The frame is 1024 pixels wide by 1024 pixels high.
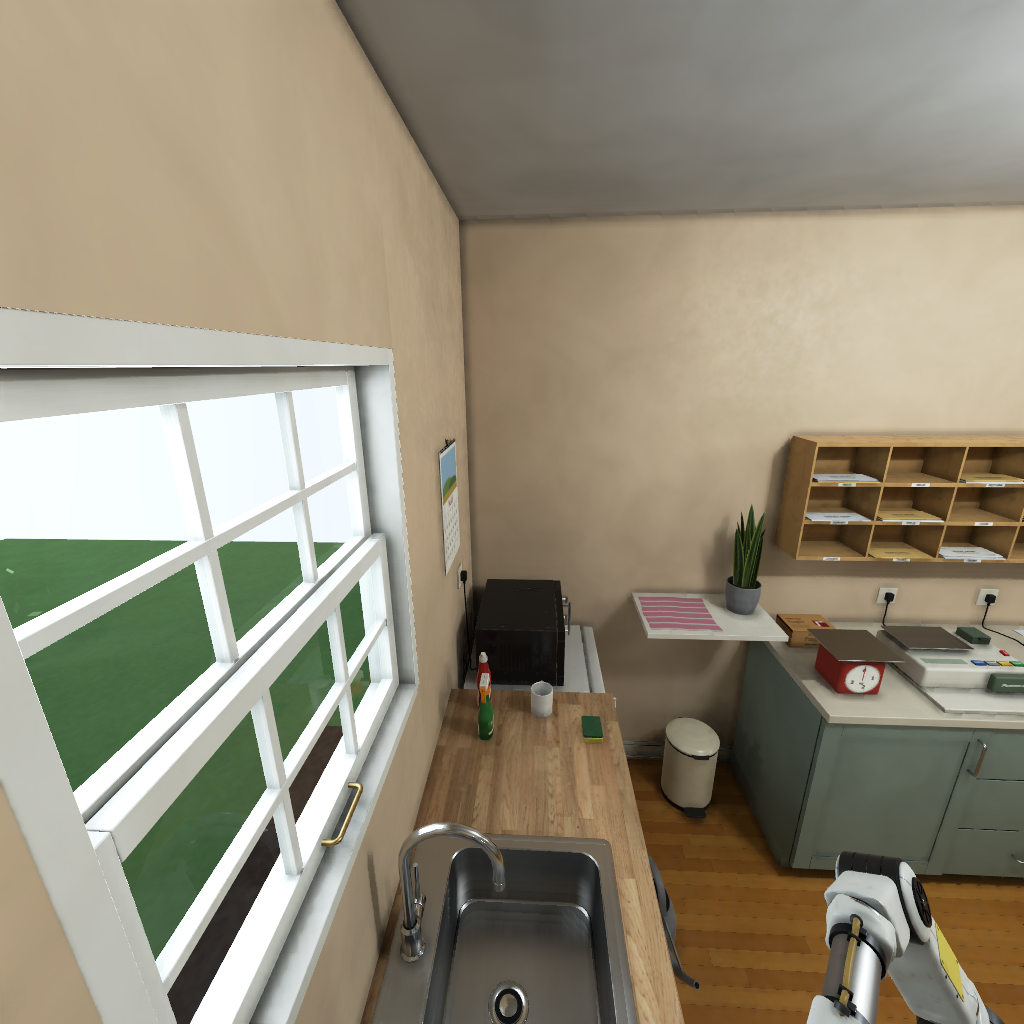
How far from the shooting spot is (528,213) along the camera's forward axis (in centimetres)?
183.7

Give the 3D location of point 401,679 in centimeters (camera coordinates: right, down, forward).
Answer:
(-30.3, 45.9, 129.2)

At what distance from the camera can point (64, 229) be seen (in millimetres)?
330

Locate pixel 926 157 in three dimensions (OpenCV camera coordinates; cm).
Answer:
(120.1, -102.7, 136.5)

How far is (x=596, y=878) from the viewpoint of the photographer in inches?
46.71

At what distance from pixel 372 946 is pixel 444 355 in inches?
62.74

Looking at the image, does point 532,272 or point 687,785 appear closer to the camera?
point 532,272

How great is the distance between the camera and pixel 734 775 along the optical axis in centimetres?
252.6

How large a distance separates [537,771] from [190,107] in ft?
5.272

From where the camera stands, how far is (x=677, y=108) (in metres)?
1.090

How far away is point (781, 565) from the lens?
2272 millimetres

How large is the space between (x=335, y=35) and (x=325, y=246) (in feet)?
1.175

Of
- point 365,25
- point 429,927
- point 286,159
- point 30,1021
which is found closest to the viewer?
point 30,1021

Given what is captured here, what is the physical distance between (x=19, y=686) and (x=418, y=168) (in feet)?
4.698

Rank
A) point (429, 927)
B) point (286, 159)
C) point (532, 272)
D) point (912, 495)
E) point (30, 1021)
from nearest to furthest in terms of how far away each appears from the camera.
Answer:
point (30, 1021) < point (286, 159) < point (429, 927) < point (532, 272) < point (912, 495)

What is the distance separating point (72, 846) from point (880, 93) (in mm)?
1763

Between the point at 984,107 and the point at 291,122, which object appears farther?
the point at 984,107

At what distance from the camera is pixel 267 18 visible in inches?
22.52

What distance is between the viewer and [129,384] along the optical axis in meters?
0.473

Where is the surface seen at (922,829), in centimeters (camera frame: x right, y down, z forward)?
(163.5, 126.5, 187.7)

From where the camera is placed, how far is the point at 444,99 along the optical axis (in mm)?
1044

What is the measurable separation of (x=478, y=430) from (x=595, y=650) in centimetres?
115.1

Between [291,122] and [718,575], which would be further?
[718,575]
